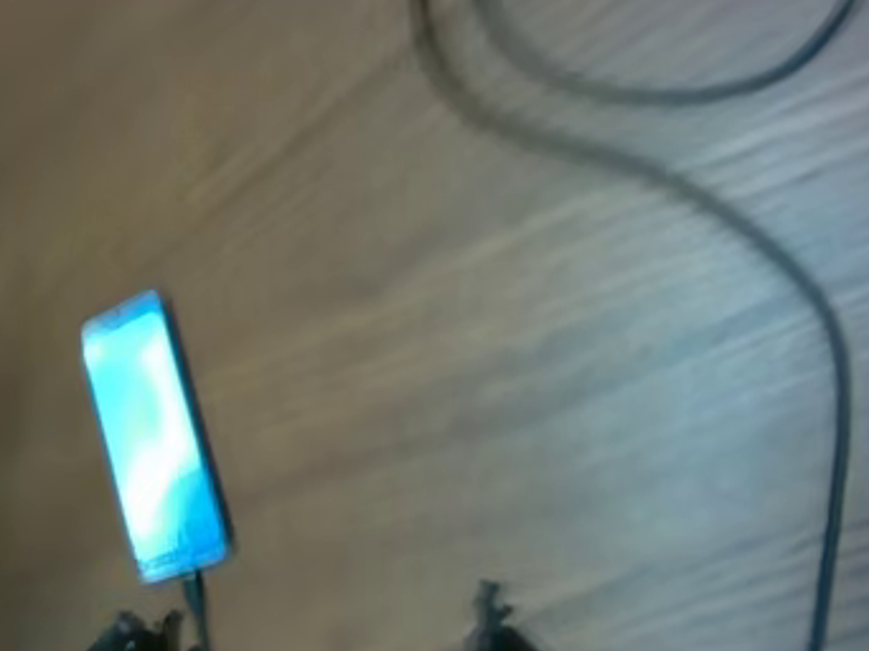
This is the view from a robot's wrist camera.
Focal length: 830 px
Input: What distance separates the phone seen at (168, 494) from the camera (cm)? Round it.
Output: Roughly 49 centimetres.
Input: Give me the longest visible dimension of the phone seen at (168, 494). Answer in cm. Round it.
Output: I'd put the phone seen at (168, 494) at 17 centimetres.
